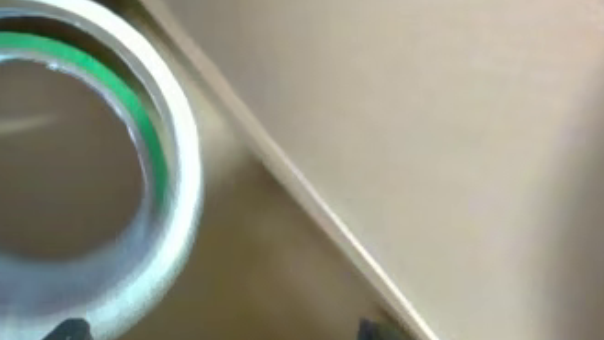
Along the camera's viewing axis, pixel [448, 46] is 19.8 centimeters out.
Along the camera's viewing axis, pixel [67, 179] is 18.2 centimeters out.
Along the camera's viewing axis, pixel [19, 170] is 17.8 centimeters out.
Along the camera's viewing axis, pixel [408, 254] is 21.3 centimeters out.
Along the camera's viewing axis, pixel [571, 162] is 21.8 centimeters out.
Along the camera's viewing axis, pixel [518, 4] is 19.9 centimeters out.
